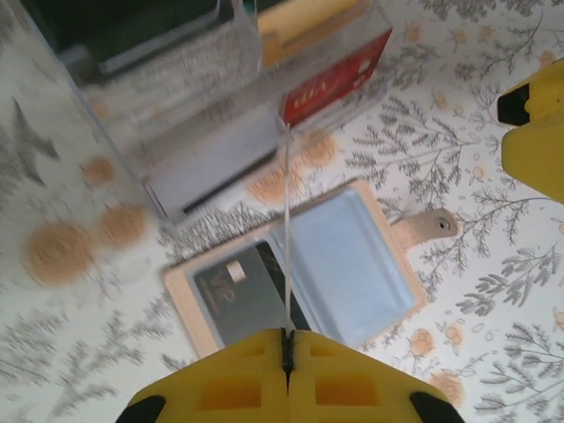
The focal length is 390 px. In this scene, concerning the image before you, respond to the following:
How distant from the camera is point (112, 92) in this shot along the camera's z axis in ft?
0.655

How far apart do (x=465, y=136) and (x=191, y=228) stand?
0.770ft

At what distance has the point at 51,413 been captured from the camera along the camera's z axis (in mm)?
226

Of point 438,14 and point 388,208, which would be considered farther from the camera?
point 438,14

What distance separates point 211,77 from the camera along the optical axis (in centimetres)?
22.7

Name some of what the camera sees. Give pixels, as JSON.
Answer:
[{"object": "thin card", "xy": [287, 227]}, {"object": "clear tray", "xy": [171, 106]}]

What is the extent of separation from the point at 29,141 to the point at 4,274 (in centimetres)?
8.6

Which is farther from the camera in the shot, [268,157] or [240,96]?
[268,157]

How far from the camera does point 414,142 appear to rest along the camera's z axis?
0.313 m

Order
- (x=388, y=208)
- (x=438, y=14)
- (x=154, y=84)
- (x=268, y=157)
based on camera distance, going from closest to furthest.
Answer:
(x=154, y=84) → (x=268, y=157) → (x=388, y=208) → (x=438, y=14)

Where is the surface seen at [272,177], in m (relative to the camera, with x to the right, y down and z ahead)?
(-0.006, -0.025, 0.282)

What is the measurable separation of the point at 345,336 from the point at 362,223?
0.079m

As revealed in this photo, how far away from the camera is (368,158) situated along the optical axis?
301 millimetres

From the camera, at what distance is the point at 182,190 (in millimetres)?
234

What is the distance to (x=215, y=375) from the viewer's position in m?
0.071

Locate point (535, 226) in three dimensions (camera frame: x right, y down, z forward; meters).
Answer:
(0.210, 0.013, 0.322)

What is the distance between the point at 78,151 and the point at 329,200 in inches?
6.83

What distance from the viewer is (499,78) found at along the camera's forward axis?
0.344m
